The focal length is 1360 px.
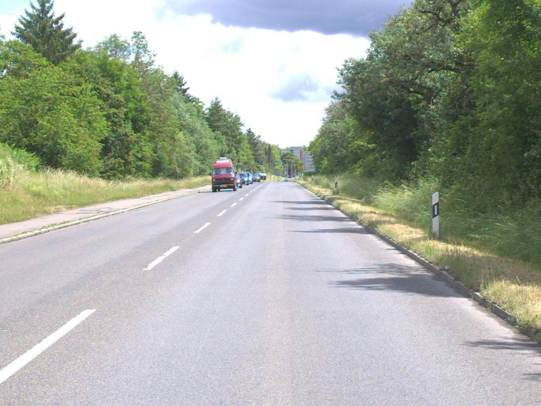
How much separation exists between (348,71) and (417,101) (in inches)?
452

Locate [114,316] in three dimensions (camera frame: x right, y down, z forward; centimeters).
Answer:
(-161, 117, 1414)

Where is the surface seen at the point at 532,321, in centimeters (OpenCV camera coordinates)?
(252, 114, 1314)

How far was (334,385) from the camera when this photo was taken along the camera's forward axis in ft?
32.1

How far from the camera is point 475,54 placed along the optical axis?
4159 cm

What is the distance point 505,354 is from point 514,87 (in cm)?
2261

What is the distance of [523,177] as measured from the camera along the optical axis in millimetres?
33337

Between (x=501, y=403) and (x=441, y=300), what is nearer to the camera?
(x=501, y=403)

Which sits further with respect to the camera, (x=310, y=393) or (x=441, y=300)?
(x=441, y=300)

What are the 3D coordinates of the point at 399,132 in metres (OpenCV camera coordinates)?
(5.84, -3.18, 61.59)

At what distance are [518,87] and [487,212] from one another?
3.30 meters

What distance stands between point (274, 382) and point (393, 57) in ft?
145

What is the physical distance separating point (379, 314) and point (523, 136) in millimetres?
19612

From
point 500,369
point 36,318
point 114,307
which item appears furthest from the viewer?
point 114,307

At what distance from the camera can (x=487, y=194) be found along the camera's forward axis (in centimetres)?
3441

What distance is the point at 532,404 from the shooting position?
8.95 m

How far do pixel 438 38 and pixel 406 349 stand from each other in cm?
3273

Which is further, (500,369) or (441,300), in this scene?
(441,300)

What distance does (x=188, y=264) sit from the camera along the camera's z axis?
21.8 metres

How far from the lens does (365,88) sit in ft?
215

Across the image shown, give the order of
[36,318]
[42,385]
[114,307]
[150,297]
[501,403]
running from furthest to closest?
[150,297] → [114,307] → [36,318] → [42,385] → [501,403]

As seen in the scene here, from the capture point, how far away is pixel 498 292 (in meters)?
16.0

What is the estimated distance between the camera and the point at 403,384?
9.81 m
